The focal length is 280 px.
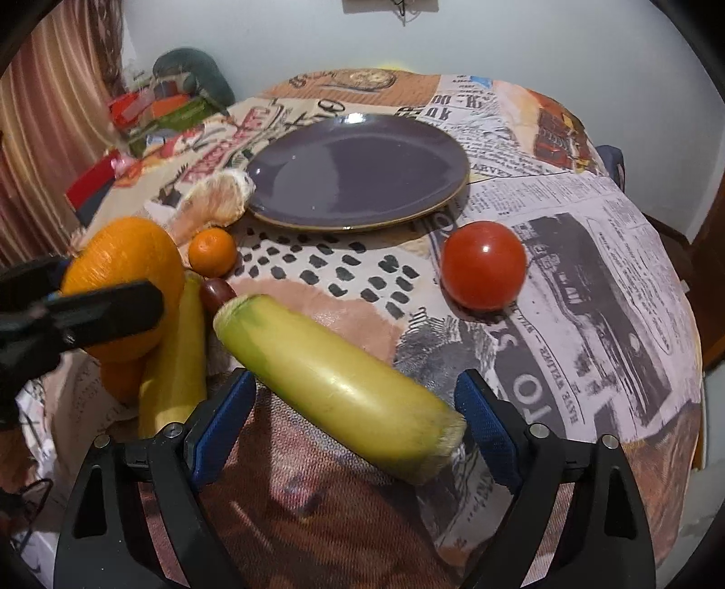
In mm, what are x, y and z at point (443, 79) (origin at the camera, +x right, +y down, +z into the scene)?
(181, -447, 417)

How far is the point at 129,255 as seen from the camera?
0.260ft

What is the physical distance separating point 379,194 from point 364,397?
152 mm

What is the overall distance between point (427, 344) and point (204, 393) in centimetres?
11.2

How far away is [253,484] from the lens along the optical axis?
0.098 metres

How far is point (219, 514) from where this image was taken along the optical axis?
0.087m

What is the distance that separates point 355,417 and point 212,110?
175.5 centimetres

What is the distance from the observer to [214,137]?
1.118 feet

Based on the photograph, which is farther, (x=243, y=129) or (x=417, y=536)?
(x=243, y=129)

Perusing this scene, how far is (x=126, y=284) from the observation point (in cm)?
7.3

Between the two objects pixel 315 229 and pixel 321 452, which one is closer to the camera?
pixel 321 452

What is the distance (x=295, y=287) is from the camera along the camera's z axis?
15.9 cm

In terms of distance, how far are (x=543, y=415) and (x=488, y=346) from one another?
47mm

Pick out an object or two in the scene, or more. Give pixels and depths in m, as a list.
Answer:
- yellow-green squash (335, 384): 0.098 m
- newspaper-print tablecloth (588, 294): 0.139 m
- red tomato (482, 264): 0.125 m

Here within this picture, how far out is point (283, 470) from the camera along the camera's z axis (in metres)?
0.103

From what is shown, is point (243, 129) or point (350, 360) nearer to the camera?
point (350, 360)

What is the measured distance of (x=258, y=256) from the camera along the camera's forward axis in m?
0.180

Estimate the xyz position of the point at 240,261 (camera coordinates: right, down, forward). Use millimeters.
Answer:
(-77, -26, 179)
